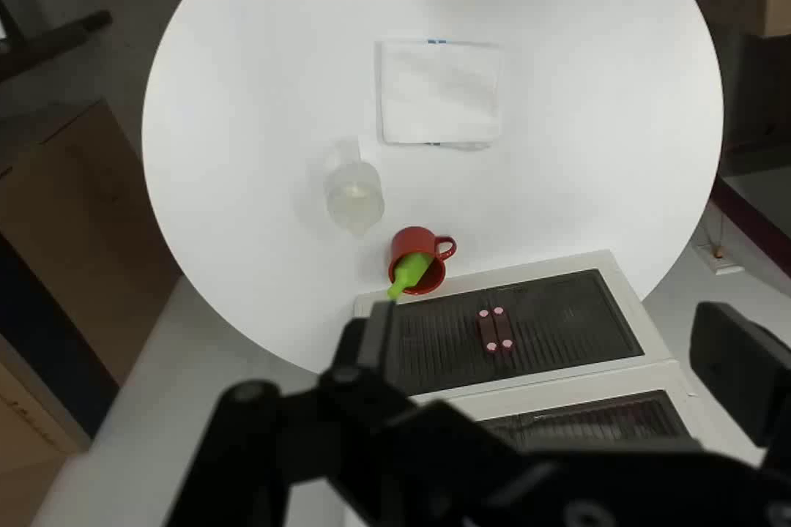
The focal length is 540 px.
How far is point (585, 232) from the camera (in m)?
0.950
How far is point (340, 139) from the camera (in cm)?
82.3
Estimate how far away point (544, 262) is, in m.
0.969
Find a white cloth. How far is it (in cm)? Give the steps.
Location: (438, 75)
Opposite edges: (381, 92), (497, 92)
Span in the image = 497 - 381 = 116 px
Actual span ≈ 17.3 cm
Distance = focal length * actual span / span in the image = 540 * 17.3 / 116 = 80.5 cm
